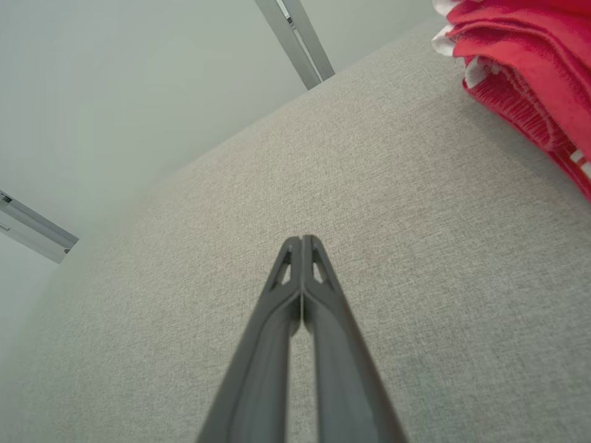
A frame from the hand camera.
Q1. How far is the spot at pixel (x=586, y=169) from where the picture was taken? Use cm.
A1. roughly 14 cm

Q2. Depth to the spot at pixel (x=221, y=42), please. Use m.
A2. roughly 0.65 m

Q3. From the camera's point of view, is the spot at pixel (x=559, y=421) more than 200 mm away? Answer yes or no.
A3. no

